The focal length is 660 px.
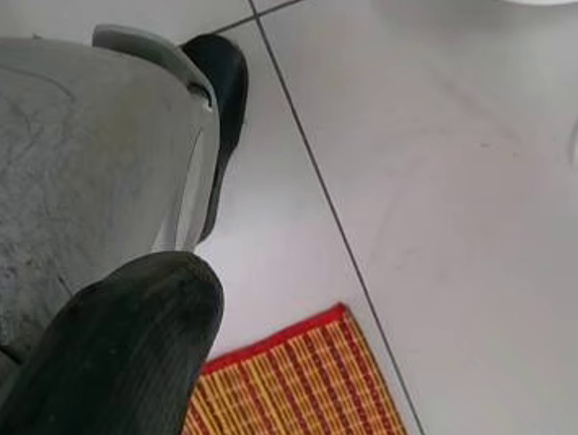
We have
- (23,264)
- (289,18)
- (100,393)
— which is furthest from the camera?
(289,18)

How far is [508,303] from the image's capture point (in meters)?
0.662

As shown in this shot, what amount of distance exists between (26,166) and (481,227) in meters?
0.579

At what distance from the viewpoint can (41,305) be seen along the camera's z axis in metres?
0.095

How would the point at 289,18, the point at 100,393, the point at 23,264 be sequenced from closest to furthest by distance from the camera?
the point at 100,393
the point at 23,264
the point at 289,18

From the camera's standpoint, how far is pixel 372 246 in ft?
2.095

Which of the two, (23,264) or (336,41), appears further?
(336,41)

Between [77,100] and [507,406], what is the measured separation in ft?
2.146

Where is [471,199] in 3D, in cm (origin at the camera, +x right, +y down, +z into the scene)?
(18.0, -1.8, 63.5)

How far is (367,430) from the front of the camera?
27.12 inches

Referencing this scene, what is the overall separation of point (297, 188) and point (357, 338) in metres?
0.169

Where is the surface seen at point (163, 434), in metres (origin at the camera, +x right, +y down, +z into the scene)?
(-0.014, 0.025, 0.078)

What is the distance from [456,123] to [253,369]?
0.317 meters

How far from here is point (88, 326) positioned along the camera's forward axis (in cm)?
7.2

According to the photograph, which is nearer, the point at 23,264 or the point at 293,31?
the point at 23,264

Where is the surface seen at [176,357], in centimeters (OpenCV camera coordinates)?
(-1.4, 1.7, 8.2)

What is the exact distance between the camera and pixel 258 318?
0.652 m

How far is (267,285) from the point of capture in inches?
25.48

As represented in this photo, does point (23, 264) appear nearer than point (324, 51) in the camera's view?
Yes

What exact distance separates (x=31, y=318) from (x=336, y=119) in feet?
1.759

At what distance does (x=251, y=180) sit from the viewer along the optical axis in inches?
24.53

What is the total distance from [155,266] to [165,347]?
0.47 inches

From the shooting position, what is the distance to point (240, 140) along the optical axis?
614 mm
